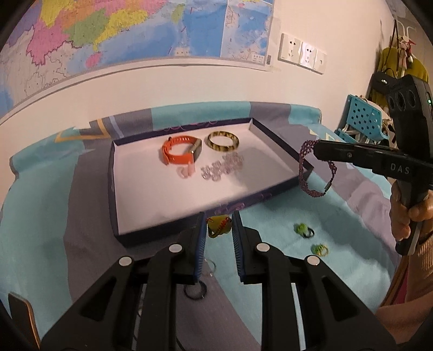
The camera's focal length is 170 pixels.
how far away is the teal cloth @ x=284, y=216 from the camera in this shot
20.9 cm
Give me the depth of the shallow white-lined tray @ x=141, y=216.
18.2 cm
How far is it from the teal cloth @ x=284, y=216 over to the shallow white-lined tray @ x=141, y=216?
18.6 cm
